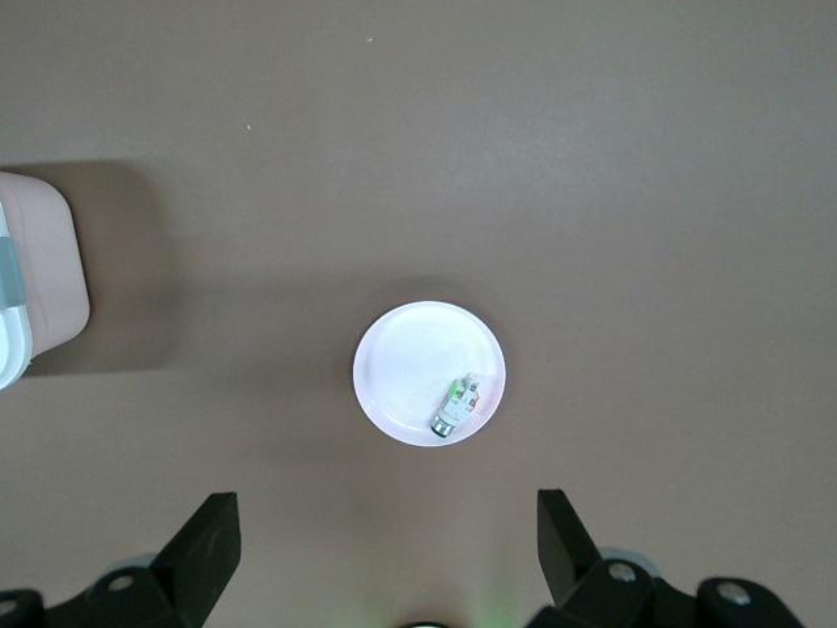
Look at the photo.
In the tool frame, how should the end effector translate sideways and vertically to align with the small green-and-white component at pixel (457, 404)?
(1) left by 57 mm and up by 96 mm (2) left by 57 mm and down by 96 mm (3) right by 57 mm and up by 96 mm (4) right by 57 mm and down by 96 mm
4
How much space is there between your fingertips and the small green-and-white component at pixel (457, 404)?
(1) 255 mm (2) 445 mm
2
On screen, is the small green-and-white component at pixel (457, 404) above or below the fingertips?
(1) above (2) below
1
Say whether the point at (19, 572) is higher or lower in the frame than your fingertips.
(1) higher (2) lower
2
